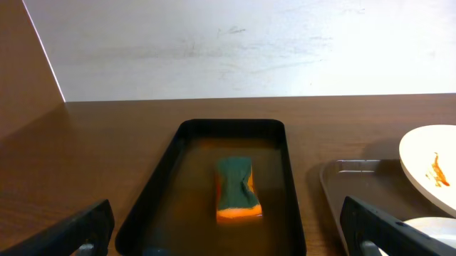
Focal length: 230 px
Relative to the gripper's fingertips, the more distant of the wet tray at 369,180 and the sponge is the wet tray.
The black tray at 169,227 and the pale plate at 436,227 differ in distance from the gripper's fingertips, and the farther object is the pale plate.
